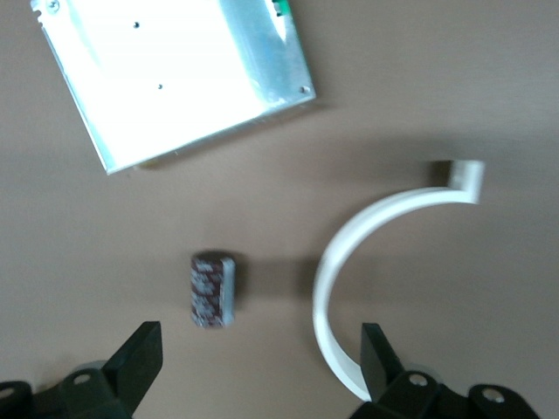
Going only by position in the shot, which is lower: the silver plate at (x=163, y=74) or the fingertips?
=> the fingertips
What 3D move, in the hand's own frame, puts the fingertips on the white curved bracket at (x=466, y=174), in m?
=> right 0.119m; up 0.082m; forward 0.042m
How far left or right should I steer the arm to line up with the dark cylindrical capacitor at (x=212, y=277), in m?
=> left 0.035m
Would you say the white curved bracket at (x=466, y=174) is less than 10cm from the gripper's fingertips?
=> nope
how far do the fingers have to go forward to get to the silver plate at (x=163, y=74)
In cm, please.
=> about 3.2cm
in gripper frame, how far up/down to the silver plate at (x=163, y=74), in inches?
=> up 5.3in
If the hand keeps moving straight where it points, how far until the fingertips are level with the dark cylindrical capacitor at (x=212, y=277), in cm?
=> about 5.8cm
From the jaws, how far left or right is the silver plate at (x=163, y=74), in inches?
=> left 2.1in
